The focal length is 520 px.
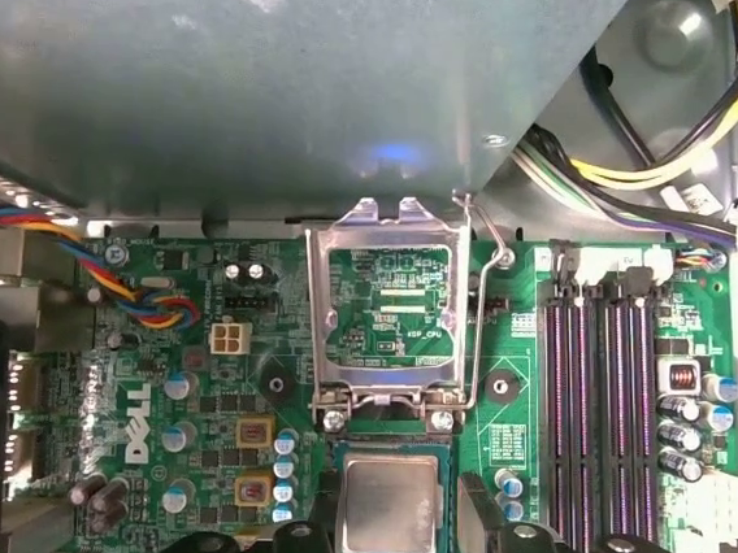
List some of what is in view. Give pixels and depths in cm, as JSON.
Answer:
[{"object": "cpu", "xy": [393, 504], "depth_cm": 15.8}, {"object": "green motherboard", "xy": [524, 380], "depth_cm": 17.2}]

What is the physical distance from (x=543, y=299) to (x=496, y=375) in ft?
0.10

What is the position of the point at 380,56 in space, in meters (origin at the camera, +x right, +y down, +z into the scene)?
(0.002, -0.033, 0.078)

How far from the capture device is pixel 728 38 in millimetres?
195

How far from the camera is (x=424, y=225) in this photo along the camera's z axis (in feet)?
0.48

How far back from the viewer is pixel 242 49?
0.08 metres

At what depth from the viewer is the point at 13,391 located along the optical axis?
16.3cm

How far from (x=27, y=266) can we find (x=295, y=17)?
124mm

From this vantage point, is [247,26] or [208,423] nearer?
[247,26]

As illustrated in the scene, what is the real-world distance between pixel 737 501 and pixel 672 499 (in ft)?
0.06

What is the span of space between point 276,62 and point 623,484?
0.16 m

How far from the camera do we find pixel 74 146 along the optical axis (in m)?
0.12

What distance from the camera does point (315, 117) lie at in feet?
0.33

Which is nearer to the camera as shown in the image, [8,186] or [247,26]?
[247,26]

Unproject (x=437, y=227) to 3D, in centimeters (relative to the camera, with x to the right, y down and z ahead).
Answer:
(1.9, -1.4, 14.8)

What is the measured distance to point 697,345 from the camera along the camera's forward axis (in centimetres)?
17.3

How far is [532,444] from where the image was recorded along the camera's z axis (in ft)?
0.56

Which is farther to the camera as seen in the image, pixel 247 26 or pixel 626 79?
pixel 626 79
